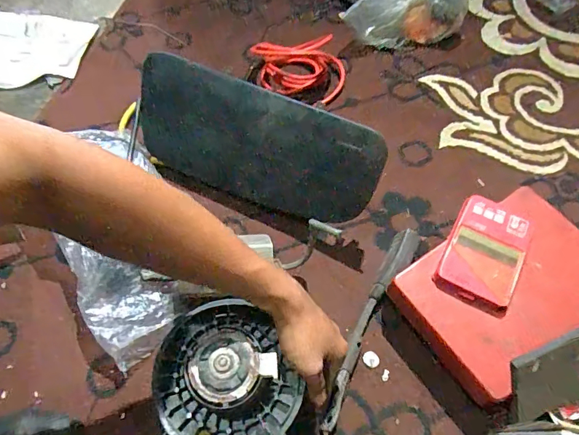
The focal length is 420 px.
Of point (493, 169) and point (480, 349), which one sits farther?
point (493, 169)

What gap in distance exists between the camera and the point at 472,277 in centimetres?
49.8

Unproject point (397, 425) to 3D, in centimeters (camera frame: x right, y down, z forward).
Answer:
(12.9, 24.8, 49.7)

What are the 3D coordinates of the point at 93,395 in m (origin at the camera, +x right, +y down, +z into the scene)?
(-0.243, 0.222, 0.506)

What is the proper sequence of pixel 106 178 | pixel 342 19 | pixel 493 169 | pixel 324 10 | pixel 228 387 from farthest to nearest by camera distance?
1. pixel 324 10
2. pixel 342 19
3. pixel 493 169
4. pixel 228 387
5. pixel 106 178

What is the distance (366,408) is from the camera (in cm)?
50.8

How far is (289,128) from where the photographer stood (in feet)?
1.81

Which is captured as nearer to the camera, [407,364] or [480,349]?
[480,349]

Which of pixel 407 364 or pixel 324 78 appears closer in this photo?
pixel 407 364

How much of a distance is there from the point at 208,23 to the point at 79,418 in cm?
77.1

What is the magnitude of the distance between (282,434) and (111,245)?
24.7 centimetres

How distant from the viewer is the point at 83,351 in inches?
21.12

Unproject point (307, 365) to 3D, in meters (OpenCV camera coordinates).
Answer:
(0.017, 0.149, 0.417)

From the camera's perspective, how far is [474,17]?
2.782 ft

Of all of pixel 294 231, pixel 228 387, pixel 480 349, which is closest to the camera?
pixel 228 387

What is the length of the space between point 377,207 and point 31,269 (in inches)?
20.39

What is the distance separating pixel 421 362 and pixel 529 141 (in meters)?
0.44

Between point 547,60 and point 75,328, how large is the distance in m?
0.95

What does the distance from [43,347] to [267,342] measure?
0.32 metres

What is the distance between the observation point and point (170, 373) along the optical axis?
1.404 ft

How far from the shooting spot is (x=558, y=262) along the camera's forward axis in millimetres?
509

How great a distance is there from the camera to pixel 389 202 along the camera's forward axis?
2.154 ft

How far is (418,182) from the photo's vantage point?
67.8 centimetres
